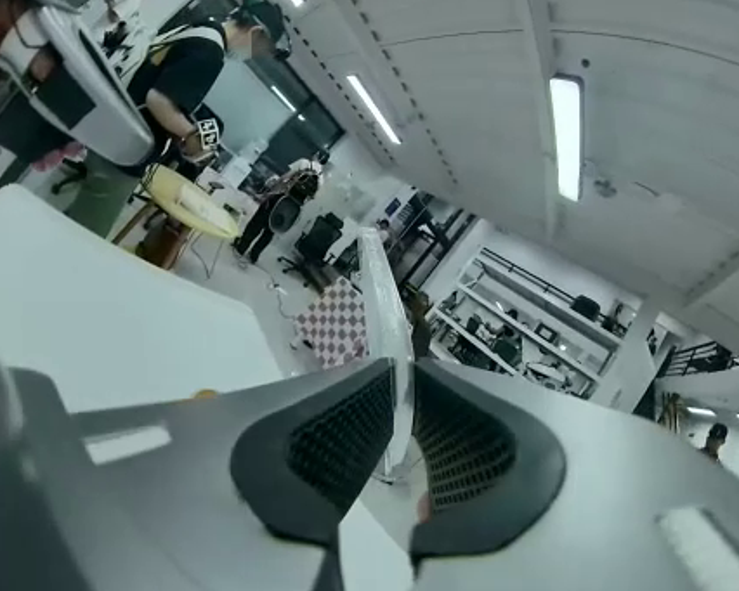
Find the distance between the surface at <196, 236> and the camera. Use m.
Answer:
2.62 metres
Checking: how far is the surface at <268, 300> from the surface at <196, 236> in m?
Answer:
1.06 metres
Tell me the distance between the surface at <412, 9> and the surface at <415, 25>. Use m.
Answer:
0.17 metres
